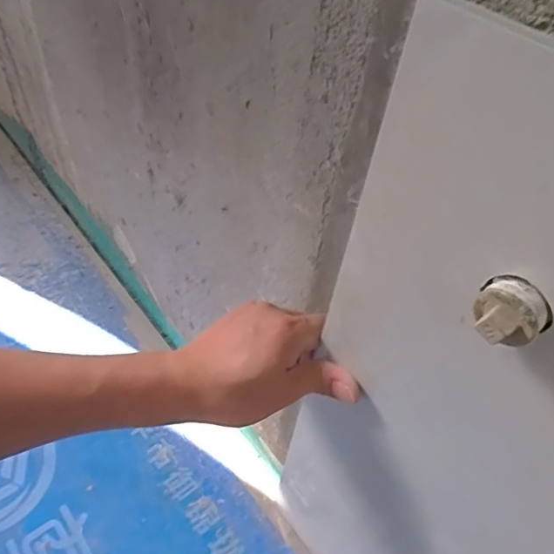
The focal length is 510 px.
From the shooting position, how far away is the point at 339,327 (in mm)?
340

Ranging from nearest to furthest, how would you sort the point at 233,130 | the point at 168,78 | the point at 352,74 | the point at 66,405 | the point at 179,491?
the point at 352,74 < the point at 66,405 < the point at 233,130 < the point at 168,78 < the point at 179,491

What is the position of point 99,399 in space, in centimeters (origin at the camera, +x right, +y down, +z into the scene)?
(-10.9, 7.5, 30.9)

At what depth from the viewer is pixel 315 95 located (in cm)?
29.5

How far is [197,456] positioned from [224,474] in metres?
0.041

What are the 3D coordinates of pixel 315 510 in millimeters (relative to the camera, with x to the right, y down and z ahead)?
(38, 237, 527)

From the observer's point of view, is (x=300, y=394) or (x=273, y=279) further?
(x=273, y=279)

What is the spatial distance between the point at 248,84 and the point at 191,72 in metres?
0.075

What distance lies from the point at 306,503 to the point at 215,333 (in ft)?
0.898

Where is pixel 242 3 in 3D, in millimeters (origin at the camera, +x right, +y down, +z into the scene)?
(-21, -165, 307)

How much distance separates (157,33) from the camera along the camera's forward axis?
0.402 meters

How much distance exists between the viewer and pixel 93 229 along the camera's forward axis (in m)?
0.841

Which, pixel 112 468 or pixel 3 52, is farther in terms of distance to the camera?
pixel 3 52

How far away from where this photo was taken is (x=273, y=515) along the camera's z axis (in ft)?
2.072

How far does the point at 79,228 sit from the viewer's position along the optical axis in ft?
2.998

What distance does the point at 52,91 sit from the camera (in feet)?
2.206

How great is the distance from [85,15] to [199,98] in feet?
0.648

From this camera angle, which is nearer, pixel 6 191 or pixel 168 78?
pixel 168 78

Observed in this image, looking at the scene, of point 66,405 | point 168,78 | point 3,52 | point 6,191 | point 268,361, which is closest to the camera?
point 66,405

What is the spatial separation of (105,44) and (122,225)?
0.889 ft

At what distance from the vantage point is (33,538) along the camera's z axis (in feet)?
1.898

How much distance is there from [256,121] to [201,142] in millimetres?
87

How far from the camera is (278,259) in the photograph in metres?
0.413
